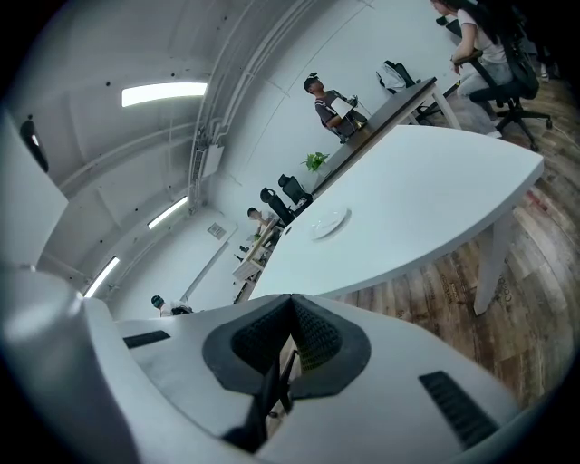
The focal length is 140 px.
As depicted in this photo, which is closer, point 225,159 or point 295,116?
point 295,116

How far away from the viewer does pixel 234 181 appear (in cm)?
402.4

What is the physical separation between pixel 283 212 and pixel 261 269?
3.217ft

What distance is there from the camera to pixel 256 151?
3.167 metres

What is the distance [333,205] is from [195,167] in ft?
12.143

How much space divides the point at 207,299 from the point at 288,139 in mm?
4910

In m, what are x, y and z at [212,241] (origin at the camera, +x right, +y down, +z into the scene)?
(-2.737, 0.530, 4.457)

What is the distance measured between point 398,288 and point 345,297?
464 millimetres

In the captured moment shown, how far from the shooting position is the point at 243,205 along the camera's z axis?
4.565 metres

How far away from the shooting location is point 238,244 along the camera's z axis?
4995 millimetres

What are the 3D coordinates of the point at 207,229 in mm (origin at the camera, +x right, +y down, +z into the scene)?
(-3009, 115, 4537)

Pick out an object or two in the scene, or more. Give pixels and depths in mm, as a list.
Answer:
- plate (331, 221): 412 mm

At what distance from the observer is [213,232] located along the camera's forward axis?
4.633 m

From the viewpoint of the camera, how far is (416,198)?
0.637 ft

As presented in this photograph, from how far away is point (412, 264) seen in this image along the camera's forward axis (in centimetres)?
14.9

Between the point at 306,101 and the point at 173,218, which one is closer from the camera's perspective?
the point at 306,101

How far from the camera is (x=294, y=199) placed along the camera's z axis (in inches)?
121.53

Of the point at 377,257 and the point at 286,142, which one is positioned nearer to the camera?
the point at 377,257
